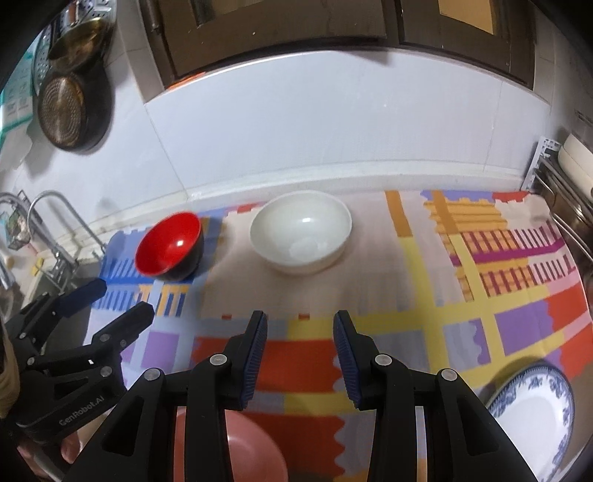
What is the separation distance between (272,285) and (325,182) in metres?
0.185

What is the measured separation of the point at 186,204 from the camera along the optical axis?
383 millimetres

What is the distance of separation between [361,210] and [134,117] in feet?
1.327

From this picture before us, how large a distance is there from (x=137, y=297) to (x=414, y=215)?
0.473 m

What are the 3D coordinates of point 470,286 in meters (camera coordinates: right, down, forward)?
(0.224, 0.042, 0.237)

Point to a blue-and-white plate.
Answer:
[534, 412]

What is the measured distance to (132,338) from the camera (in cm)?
10.4

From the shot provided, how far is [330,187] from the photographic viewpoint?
35.8cm

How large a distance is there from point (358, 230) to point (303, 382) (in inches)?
8.49

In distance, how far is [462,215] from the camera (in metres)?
0.310

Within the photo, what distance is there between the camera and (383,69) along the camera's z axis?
0.214 m

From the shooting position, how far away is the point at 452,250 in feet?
0.909

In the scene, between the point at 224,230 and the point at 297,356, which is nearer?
the point at 297,356

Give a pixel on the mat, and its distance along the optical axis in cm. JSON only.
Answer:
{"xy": [408, 282], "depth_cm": 26.1}

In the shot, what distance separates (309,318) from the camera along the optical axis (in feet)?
0.833

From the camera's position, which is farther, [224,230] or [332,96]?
[224,230]

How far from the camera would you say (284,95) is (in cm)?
25.4

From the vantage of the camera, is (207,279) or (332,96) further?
(207,279)

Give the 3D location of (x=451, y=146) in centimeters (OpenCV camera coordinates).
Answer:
(25.7, -18.4, 29.3)

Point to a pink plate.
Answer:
(245, 449)

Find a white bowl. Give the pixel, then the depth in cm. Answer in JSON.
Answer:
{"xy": [301, 231], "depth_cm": 33.2}

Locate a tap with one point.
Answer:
(76, 216)
